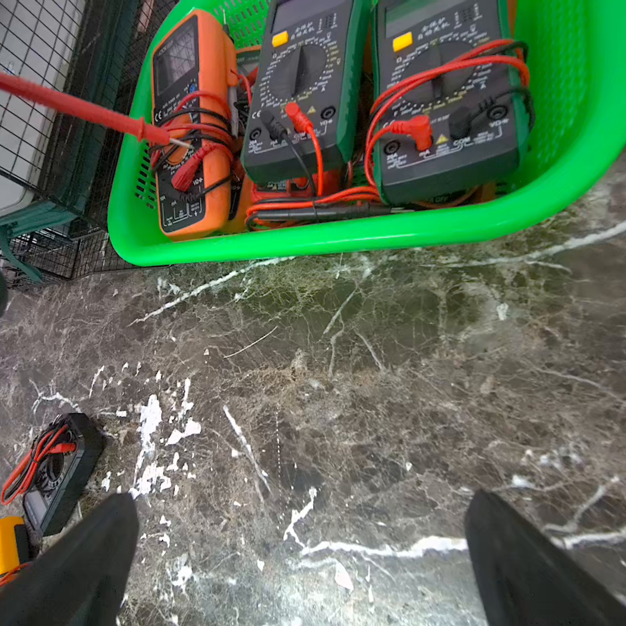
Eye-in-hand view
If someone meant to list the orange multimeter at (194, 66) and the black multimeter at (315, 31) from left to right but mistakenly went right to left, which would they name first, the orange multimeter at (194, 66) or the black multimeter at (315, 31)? the black multimeter
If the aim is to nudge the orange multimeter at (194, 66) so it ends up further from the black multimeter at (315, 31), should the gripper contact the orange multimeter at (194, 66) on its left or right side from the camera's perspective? right
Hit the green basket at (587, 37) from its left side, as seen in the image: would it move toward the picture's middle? no
